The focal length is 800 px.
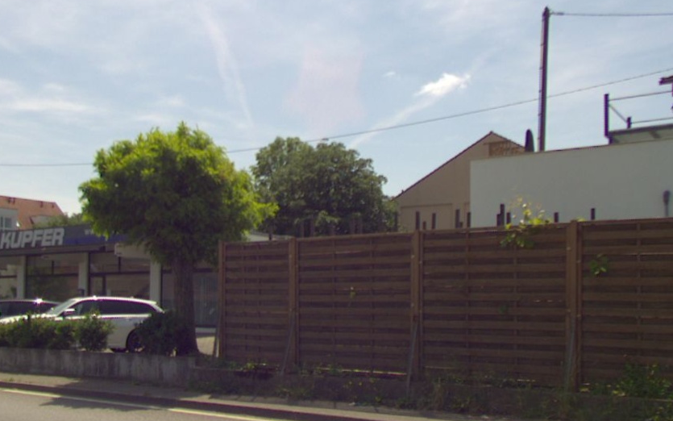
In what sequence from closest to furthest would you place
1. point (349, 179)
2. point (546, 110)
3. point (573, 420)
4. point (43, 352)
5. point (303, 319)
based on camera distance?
point (573, 420) → point (303, 319) → point (43, 352) → point (546, 110) → point (349, 179)

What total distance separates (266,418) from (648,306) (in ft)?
14.3

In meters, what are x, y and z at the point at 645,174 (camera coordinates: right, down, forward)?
(7.13, -0.75, 20.37)

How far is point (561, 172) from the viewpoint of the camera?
2131 centimetres

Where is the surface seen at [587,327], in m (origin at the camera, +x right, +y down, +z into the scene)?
(2.69, 1.27, 9.24)

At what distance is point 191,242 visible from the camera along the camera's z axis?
13447mm

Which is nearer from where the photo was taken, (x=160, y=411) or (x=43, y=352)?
(x=160, y=411)

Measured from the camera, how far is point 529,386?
30.8 ft

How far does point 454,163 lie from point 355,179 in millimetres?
10069

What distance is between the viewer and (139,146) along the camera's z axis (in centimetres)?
1354

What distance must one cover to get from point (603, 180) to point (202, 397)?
518 inches

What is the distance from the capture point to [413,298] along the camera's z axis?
10.3 meters

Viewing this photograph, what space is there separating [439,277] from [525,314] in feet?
3.65

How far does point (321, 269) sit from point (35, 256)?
22068 millimetres

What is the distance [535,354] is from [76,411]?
5811 millimetres

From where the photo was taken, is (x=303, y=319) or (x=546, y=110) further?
(x=546, y=110)

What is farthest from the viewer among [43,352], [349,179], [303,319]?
[349,179]

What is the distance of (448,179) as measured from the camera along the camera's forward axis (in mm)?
60062

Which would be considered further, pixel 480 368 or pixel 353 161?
pixel 353 161

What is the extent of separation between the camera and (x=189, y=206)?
1278cm

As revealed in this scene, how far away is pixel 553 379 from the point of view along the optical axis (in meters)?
9.34

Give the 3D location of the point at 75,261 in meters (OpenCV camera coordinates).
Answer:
(-10.57, 1.96, 31.48)

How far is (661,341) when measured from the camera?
8.88 m
